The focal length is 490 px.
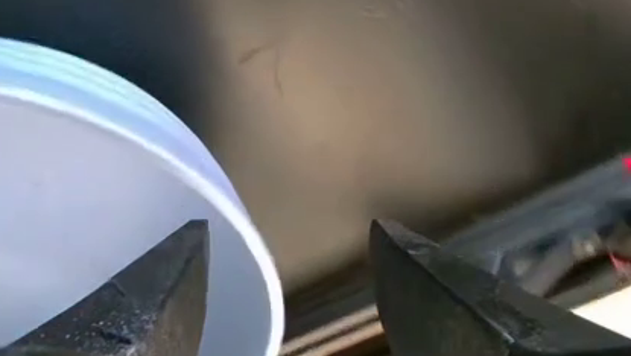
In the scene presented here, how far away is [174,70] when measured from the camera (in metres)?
0.158

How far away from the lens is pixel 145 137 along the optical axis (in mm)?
105

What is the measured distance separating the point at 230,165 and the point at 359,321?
104 mm

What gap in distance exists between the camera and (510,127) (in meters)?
0.204

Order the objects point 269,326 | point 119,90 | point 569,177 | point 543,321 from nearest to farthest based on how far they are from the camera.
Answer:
point 543,321 → point 119,90 → point 269,326 → point 569,177

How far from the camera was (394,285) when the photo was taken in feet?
0.311

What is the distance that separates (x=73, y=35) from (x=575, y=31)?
16.9cm

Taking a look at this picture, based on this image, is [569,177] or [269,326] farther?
[569,177]

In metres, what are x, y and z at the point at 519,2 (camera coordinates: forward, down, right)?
(0.170, -0.058, 0.067)

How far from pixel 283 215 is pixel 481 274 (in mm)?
132

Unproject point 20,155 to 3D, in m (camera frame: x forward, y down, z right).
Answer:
(0.142, -0.007, -0.091)

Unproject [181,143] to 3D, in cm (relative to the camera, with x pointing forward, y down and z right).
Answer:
(11.9, -0.8, -3.3)

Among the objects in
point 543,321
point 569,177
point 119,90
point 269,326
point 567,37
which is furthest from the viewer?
point 569,177

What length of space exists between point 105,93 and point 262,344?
3.44 inches

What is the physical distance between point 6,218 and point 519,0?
0.611 feet

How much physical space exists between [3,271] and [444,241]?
182 mm

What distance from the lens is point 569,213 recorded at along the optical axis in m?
0.232

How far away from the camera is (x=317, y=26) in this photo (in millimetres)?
160

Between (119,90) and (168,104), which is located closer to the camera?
(119,90)

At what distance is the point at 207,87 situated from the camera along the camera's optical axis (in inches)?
6.46

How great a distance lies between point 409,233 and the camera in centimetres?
10.1

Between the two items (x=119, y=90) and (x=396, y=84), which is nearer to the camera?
(x=119, y=90)

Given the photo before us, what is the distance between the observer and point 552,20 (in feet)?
0.583
